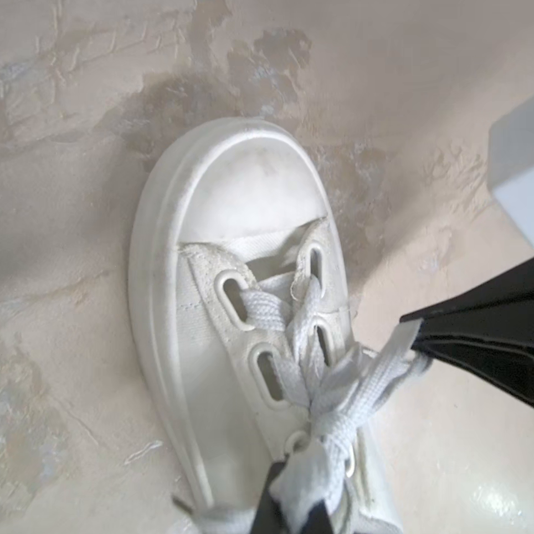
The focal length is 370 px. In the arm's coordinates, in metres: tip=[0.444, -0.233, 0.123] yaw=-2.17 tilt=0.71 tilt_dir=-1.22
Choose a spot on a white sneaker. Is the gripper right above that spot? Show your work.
White sneaker: pixel (261, 374)
Spot straight below the gripper: (226, 427)
Gap right in the image ≈ 0.011 m
Gap up in the image ≈ 0.020 m
Image right, in the arm's axes = (cos(yaw), sin(yaw)) = (cos(-2.17), sin(-2.17)) = (-0.564, -0.826)
Image up, in the arm's axes = (-sin(yaw), cos(yaw)) = (0.826, -0.564)
Move = gap right * image right + gap up * image up = 0.011 * (-0.564, -0.826) + 0.020 * (0.826, -0.564) = (0.010, -0.020) m
Target = tip + move = (0.444, -0.233) + (0.010, -0.020) = (0.454, -0.253) m
Distance to move = sqrt(0.010^2 + (-0.020)^2) = 0.022 m
Lined up (within 0.02 m)? 0.022 >= 0.02, so no
